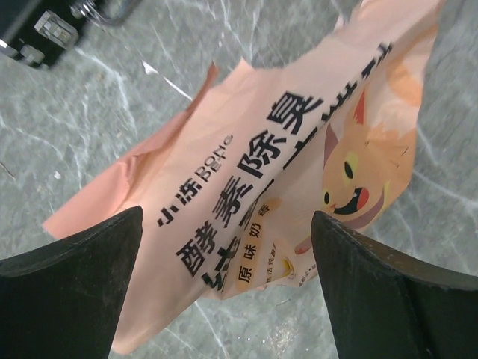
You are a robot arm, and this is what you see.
The distance separating the bag seen at (x=272, y=146) from the fingertips is 4.2 cm.
